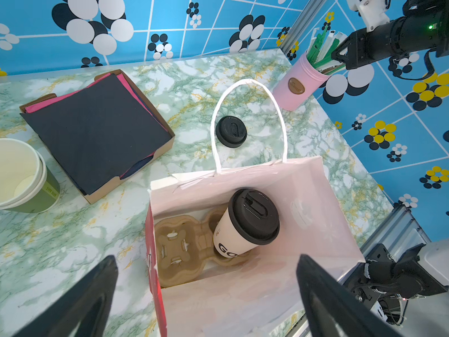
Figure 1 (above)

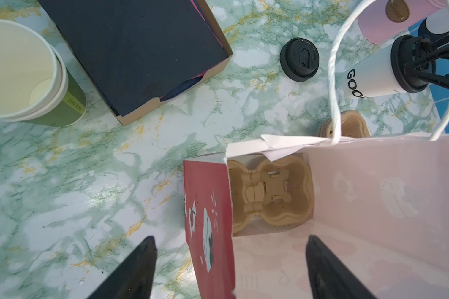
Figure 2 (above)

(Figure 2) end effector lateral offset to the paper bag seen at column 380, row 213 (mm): 180 to the right
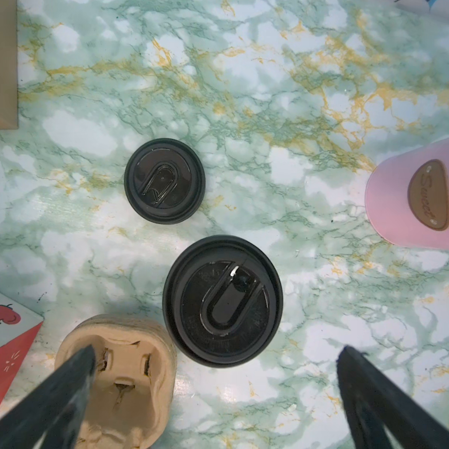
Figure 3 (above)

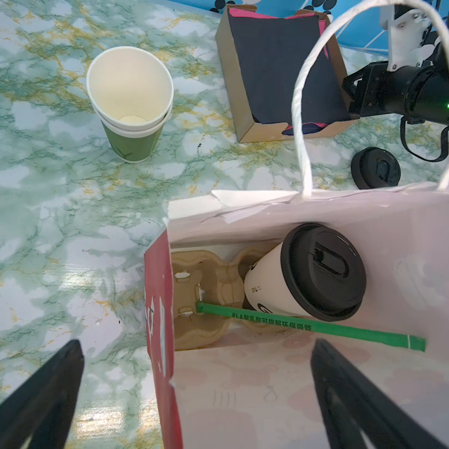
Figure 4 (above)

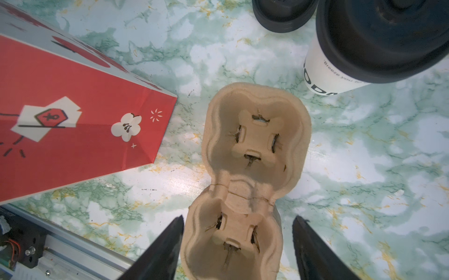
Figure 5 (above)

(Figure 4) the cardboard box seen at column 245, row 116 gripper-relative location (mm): 84 to the right, 33 up, 357 forward
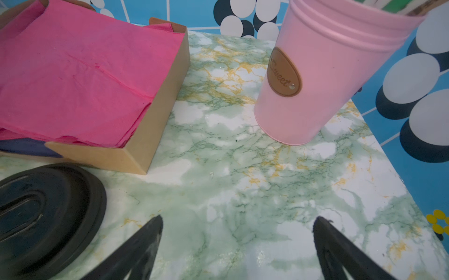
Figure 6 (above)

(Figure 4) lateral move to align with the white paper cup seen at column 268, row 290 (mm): 82 to the right
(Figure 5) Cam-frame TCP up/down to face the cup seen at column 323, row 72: up
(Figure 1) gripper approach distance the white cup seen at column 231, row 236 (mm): 136
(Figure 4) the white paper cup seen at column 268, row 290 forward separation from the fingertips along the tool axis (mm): 143
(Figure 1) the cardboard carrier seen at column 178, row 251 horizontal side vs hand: left
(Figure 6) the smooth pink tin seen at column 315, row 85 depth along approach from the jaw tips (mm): 102
